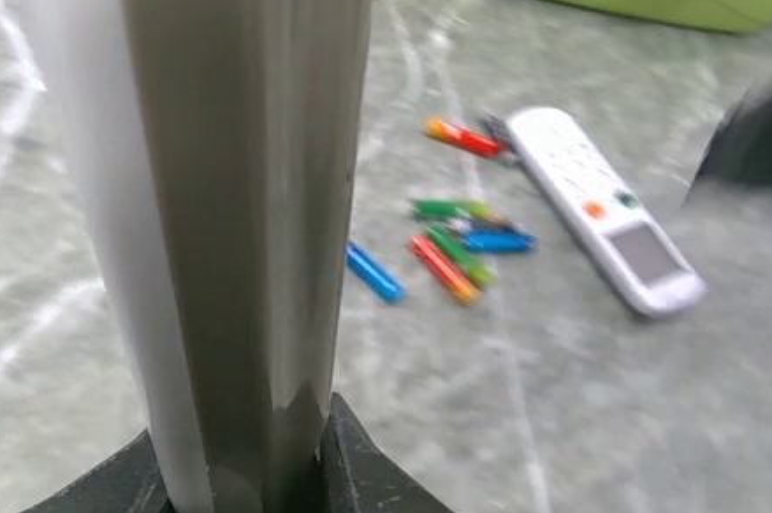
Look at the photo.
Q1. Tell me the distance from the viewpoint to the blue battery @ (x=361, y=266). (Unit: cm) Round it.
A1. 35 cm

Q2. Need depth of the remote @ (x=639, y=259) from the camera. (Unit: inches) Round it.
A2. 15 in

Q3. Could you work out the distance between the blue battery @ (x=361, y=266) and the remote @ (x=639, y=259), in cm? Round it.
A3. 16 cm

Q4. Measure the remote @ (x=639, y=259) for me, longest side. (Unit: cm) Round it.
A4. 15 cm

